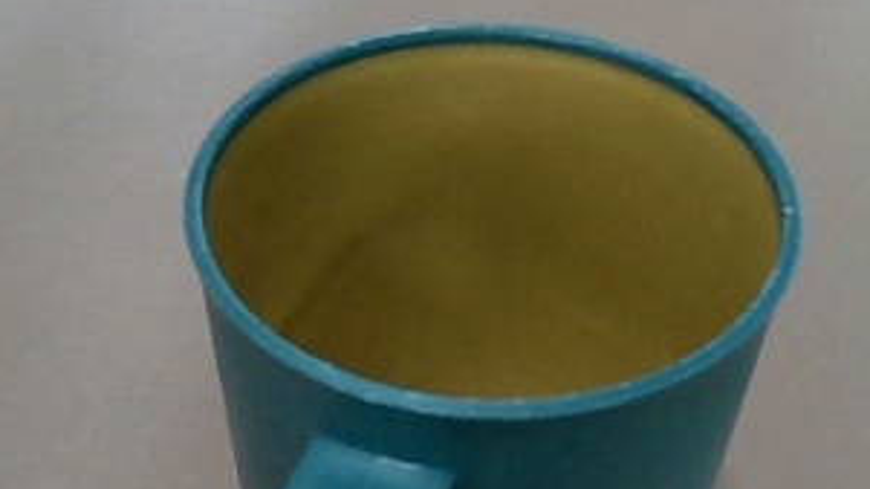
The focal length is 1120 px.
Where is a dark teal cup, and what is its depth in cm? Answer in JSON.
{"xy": [492, 250], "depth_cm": 18.7}
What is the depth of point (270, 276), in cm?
16.8
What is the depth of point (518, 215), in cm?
18.3
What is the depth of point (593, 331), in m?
0.187
